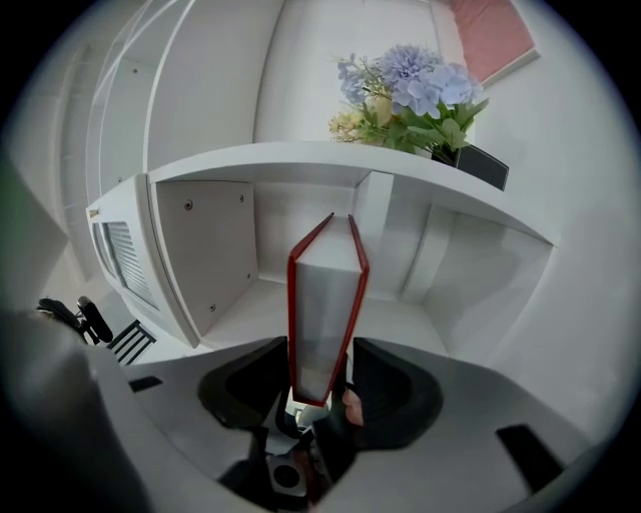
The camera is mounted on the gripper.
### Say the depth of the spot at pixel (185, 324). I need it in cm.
19

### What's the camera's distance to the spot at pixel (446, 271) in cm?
29

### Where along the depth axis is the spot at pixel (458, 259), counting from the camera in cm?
25

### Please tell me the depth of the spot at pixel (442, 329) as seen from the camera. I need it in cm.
26

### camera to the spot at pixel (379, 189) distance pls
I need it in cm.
9

